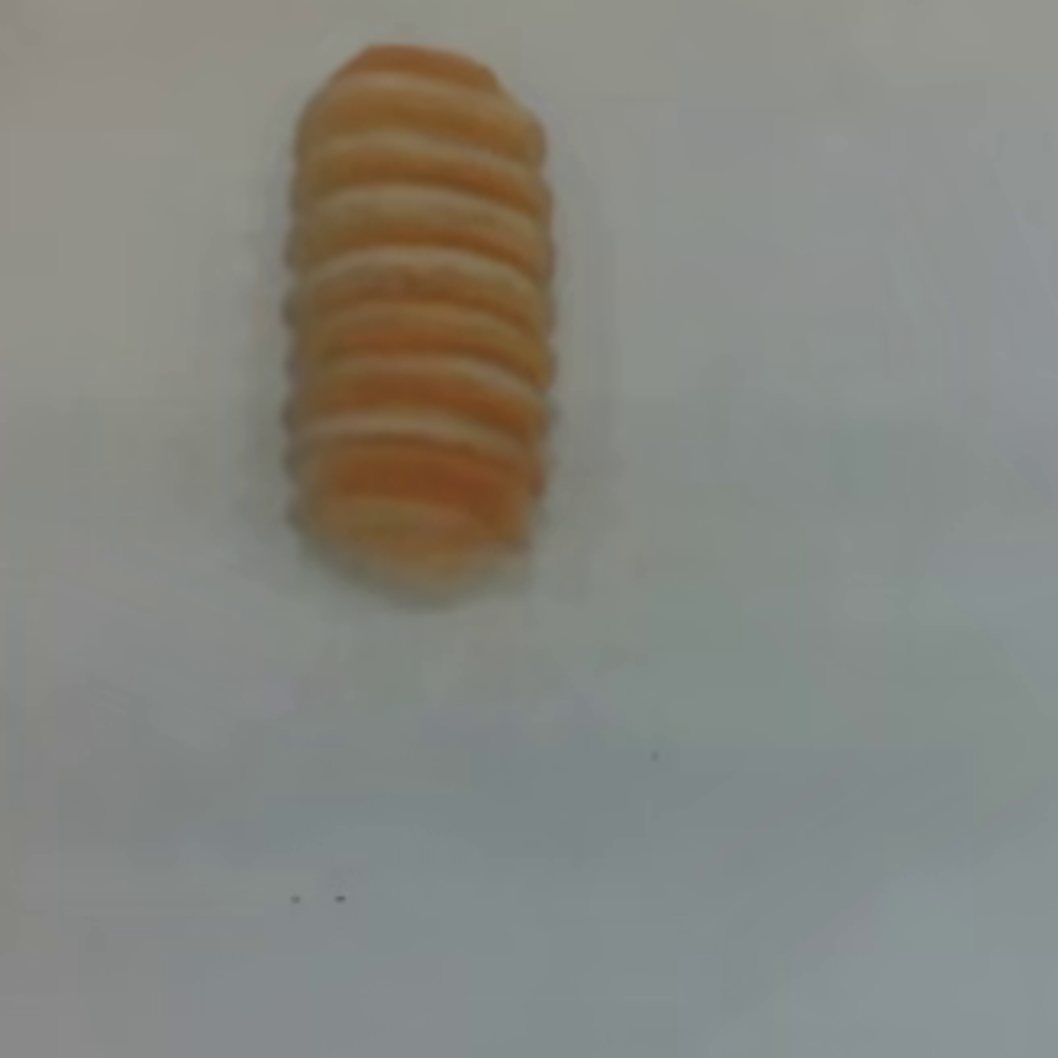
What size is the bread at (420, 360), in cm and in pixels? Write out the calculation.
Physical span ≈ 14.5 cm
Endpoints: (420, 49), (420, 588)
Span in pixels = 588 - 49 = 539 px
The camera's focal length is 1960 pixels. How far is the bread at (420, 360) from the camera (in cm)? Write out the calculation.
Distance from the camera = focal length · physical span / span in pixels = 1960 · 14.5 / 539 = 52.7 cm
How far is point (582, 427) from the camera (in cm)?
51.2
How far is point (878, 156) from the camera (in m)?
0.556
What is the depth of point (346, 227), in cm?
49.0
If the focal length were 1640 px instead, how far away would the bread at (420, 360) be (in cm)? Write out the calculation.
Distance from the camera = focal length · physical span / span in pixels = 1640 · 14.5 / 539 = 44.1 cm
